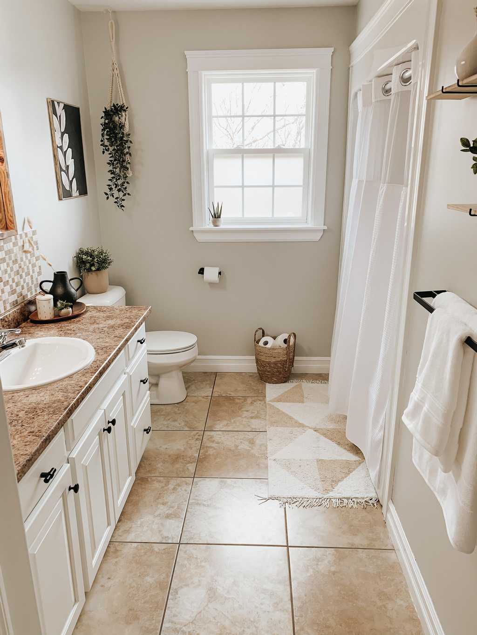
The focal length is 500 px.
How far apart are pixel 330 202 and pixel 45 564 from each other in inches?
113

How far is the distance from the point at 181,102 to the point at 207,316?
1.53 m

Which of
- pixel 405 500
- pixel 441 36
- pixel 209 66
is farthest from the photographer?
pixel 209 66

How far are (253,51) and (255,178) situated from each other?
0.81 m

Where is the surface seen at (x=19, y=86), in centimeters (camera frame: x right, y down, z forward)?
(-107, -113, 245)

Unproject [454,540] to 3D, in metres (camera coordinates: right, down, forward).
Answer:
(0.56, 0.58, 1.29)

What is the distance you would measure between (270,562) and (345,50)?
10.0 ft

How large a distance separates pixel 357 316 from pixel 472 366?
1583 mm

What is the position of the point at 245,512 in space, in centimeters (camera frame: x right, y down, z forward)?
(3, 93, 238)

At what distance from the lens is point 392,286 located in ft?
7.27

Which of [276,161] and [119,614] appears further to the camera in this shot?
[276,161]

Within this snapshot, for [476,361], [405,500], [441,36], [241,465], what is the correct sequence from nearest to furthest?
[476,361] < [441,36] < [405,500] < [241,465]

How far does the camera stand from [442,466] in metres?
1.38

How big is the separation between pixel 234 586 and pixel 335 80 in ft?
9.92

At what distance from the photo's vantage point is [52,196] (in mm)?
2848

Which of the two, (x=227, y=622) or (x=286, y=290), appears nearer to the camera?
(x=227, y=622)

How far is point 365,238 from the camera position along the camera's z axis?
270 cm

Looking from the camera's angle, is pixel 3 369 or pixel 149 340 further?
pixel 149 340

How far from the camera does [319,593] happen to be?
1936mm

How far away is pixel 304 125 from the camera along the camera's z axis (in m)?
3.50

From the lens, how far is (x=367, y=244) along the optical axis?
271cm

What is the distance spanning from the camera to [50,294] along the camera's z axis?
8.37ft

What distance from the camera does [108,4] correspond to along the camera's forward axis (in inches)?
123
